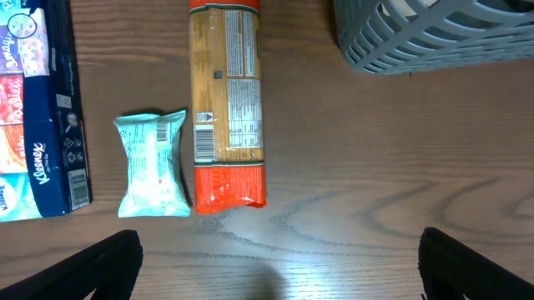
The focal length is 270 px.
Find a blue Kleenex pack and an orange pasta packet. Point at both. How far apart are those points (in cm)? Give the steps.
Blue Kleenex pack: pixel (37, 108), depth ≈ 28.7 cm
Orange pasta packet: pixel (225, 108), depth ≈ 31.1 cm
Difference across the image ≈ 19.8 cm
Depth difference = 31.1 - 28.7 = 2.4 cm
Straight-line distance = √(difference across the image² + depth difference²) = √(19.8² + 2.4²) = 19.9 cm
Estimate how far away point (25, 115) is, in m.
0.287
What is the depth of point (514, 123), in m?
0.352
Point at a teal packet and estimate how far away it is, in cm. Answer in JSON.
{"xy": [153, 162], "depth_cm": 31.2}
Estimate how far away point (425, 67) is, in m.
0.276
